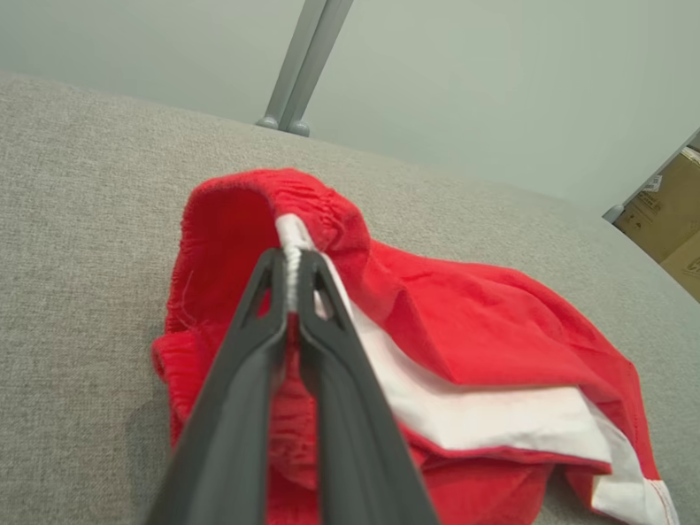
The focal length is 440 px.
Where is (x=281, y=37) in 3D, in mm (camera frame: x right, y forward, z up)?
(-94, 584, 317)

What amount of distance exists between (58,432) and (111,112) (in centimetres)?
22.7

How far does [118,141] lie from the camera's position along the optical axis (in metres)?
0.256

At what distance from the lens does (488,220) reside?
42.1cm

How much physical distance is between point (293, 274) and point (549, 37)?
2.714ft

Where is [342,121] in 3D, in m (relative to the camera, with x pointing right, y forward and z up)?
(-0.014, 0.740, 0.243)

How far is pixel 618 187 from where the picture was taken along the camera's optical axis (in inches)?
44.45

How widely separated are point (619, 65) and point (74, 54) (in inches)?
36.12

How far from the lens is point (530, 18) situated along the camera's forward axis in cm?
71.2

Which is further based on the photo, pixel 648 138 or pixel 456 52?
pixel 648 138

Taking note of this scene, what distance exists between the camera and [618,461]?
0.752ft

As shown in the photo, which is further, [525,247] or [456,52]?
[456,52]

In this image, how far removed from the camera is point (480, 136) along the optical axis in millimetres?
867

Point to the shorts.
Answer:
[421, 327]

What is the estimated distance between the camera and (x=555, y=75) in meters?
0.814

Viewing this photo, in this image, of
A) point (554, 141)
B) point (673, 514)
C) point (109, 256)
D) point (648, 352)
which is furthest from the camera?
point (554, 141)

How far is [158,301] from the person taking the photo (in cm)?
18.8

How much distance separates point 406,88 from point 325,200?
670 mm
